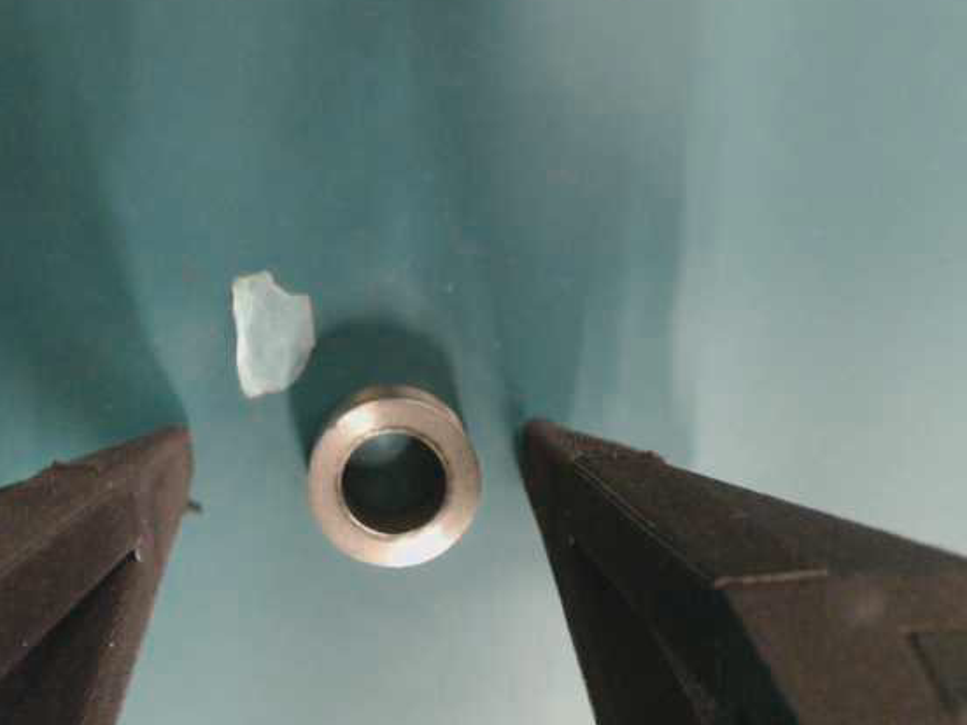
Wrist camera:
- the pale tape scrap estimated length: 0.6 inches
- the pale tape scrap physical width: 0.4 inches
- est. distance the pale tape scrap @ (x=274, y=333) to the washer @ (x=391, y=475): 1.0 inches
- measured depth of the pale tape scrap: 5.7 inches
